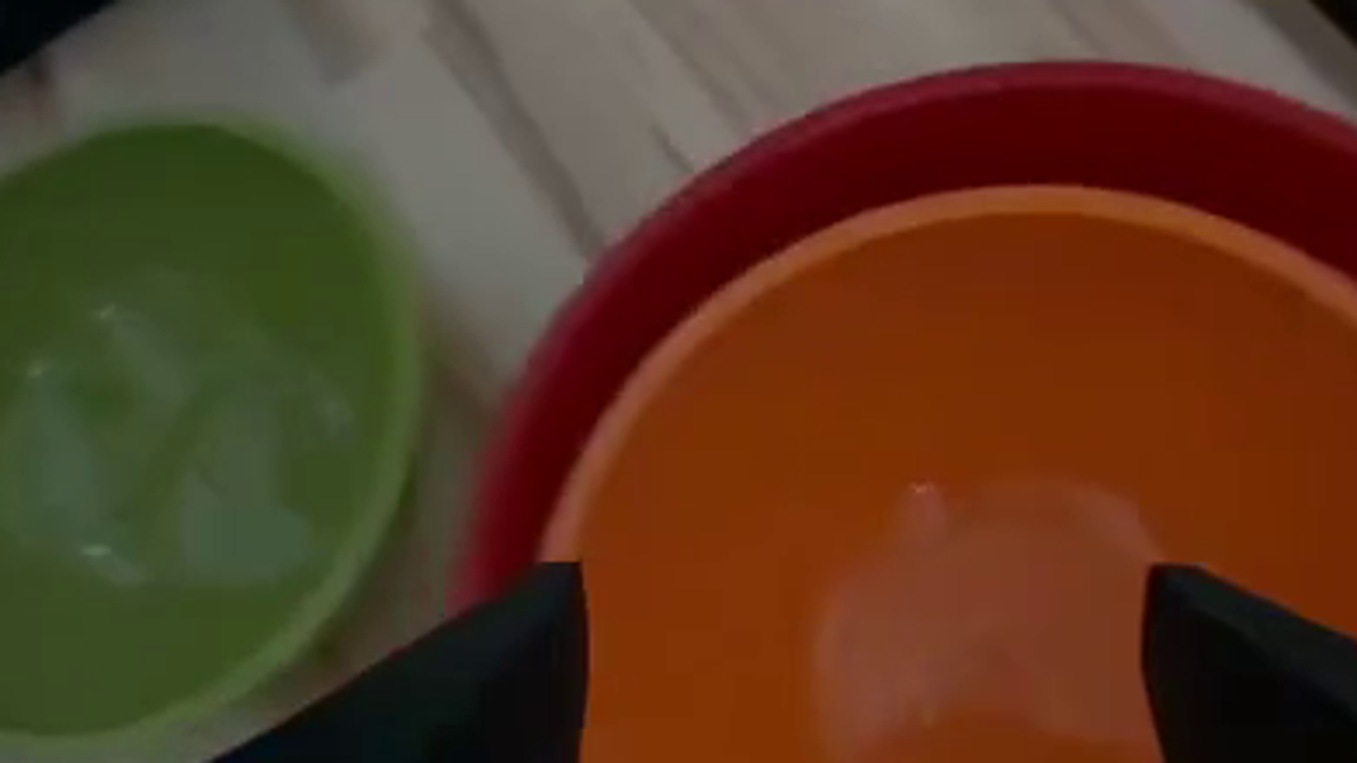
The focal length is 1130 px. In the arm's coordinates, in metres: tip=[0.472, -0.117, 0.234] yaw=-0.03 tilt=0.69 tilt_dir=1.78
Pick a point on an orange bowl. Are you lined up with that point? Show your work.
Orange bowl: pixel (1029, 584)
Going straight down, the gripper lands at: (940, 715)
Error right in the image ≈ 0.026 m
Error up in the image ≈ 0.035 m
Image right, in the arm's axes = (cos(yaw), sin(yaw)) = (cos(-0.03), sin(-0.03)) = (1.000, -0.030)
Image up, in the arm's axes = (-sin(yaw), cos(yaw)) = (0.030, 1.000)
Move = error right × image right + error up × image up = 0.026 × (1.000, -0.030) + 0.035 × (0.030, 1.000) = (0.027, 0.034) m
Goal = tip + move = (0.472, -0.117) + (0.027, 0.034) = (0.499, -0.083) m
Length of the move = √(0.027² + 0.034²) = 0.043 m
Lined up (within 0.02 m)? 0.043 ≥ 0.02, so no
